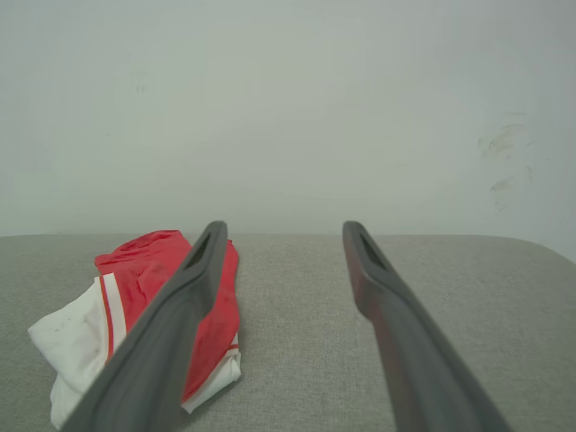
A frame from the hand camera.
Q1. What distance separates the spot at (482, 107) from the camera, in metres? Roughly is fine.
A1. approximately 0.56 m

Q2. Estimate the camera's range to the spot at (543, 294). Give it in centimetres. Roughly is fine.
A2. approximately 33 cm

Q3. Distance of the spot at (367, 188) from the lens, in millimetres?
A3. approximately 645 mm

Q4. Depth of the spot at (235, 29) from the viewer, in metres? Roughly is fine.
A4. approximately 0.54 m

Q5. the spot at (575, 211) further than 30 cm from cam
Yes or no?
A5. yes

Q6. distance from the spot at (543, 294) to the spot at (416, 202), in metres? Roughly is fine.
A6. approximately 0.34 m

